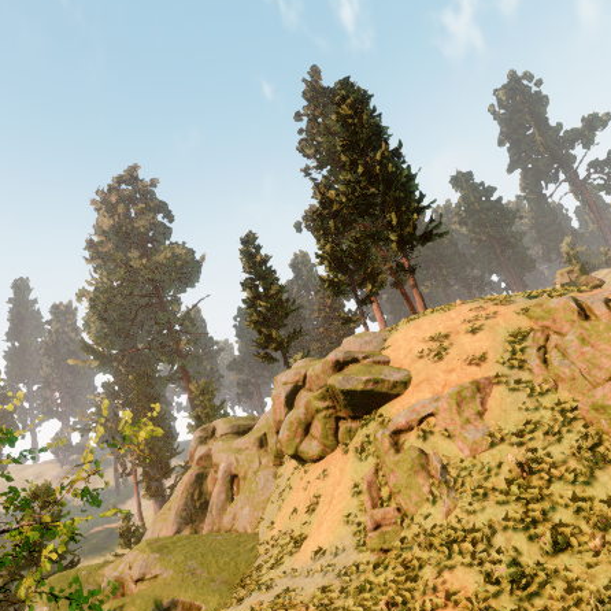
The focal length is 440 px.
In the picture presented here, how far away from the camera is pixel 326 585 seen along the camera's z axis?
42.7 feet

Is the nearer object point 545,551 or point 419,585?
point 545,551

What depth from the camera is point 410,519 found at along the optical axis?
13.3 meters

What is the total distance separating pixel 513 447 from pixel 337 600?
6629 mm

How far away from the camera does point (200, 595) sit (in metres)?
16.3

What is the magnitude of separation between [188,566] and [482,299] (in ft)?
56.7

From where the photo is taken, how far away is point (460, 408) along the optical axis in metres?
14.6

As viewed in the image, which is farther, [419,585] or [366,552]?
[366,552]

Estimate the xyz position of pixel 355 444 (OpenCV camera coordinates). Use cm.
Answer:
(194, 553, 1747)

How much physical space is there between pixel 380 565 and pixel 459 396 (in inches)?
228

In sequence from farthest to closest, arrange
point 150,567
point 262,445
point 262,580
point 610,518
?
point 262,445
point 150,567
point 262,580
point 610,518

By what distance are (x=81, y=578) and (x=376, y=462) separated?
17.8 m

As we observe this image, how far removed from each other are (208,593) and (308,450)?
22.2ft

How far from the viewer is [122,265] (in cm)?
6501

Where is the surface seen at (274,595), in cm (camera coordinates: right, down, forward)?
(-104, 948, 1418)

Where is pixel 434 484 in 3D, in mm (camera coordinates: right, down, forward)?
(3951, 5524, 13694)

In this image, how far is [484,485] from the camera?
12434 mm

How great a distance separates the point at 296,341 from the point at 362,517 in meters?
63.9

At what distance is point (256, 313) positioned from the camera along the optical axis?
39398 mm

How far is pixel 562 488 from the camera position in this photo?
11236 mm

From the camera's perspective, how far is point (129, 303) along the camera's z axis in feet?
234

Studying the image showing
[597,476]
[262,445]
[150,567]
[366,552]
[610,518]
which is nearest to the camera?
[610,518]

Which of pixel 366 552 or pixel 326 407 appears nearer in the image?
pixel 366 552
